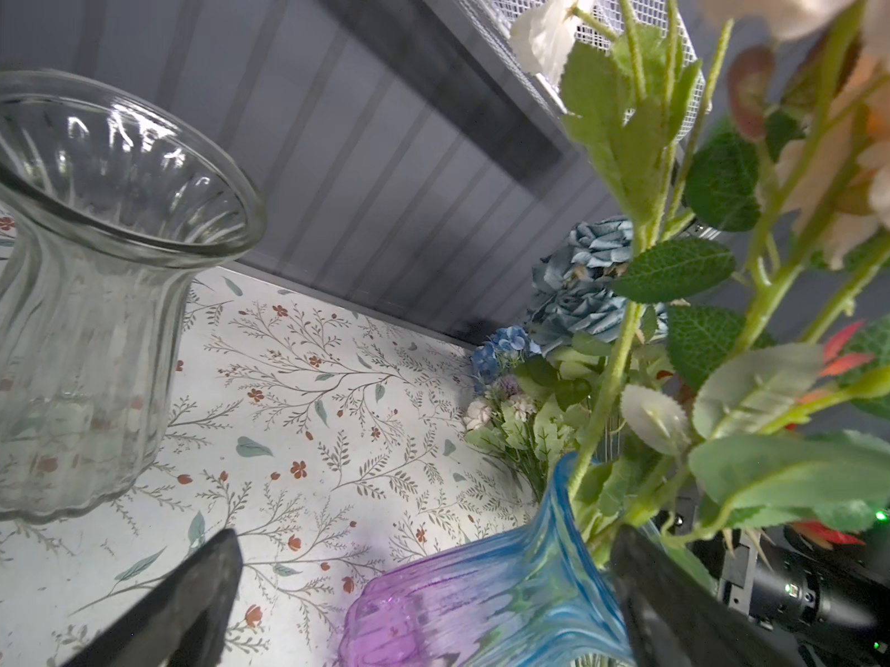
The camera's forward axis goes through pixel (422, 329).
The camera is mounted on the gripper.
Find x, y, z, in inches, such that the vase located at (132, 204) is at the fingertip point plus (x, y, z) along the camera axes x right, y up, z backward. (-5.5, 4.3, -3.4)
